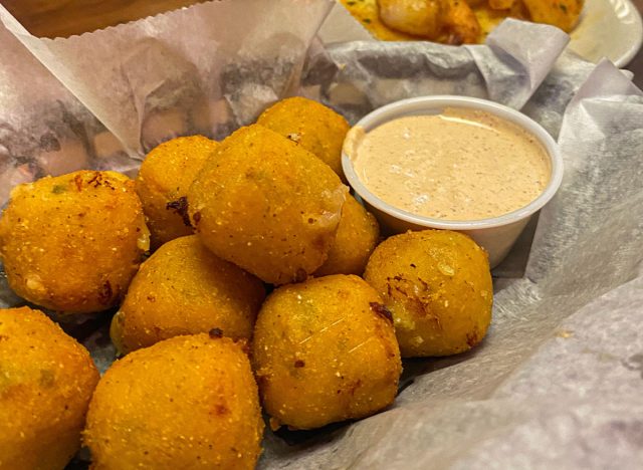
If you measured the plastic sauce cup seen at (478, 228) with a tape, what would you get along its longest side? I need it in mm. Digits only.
64
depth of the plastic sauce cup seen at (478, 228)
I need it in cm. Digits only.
31.3
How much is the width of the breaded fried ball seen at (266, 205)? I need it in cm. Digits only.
3.9
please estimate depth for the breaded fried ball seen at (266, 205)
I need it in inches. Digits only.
10.7
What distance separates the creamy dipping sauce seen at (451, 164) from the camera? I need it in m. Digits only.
0.333
